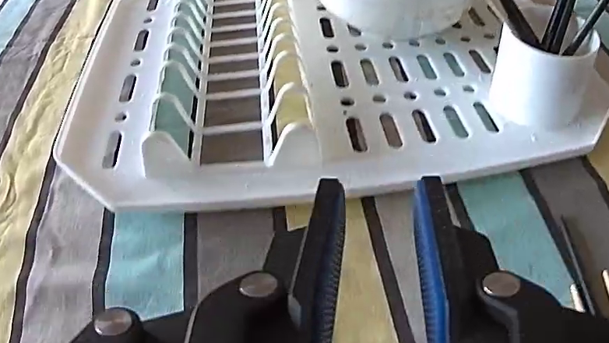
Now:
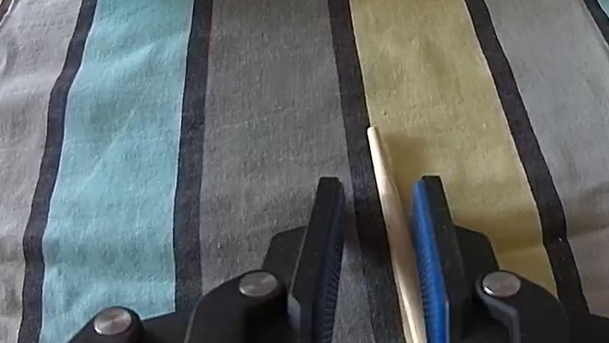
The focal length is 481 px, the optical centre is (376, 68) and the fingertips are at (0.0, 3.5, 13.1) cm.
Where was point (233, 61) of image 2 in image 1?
[214, 267]
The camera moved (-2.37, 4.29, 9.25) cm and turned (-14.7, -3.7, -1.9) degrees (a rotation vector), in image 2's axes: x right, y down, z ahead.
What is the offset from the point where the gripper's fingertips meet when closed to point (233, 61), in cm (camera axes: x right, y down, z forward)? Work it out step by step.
Same point in image 1: (214, 267)
Lens distortion: too large to triangulate
Estimated depth ≈ 15.7 cm
Right of the camera = (x − centre x) × depth / focal length = (233 − 376) × 15.7 / 481 = -4.7 cm
Down from the camera = (y − centre y) × depth / focal length = (61 − 68) × 15.7 / 481 = -0.2 cm
Offset = (right, down, depth) − fingertips = (-4.7, -0.2, 15.7) − (0.0, 3.5, 13.1) = (-4.7, -3.7, 2.6) cm
Is that point where the fingertips would close? no
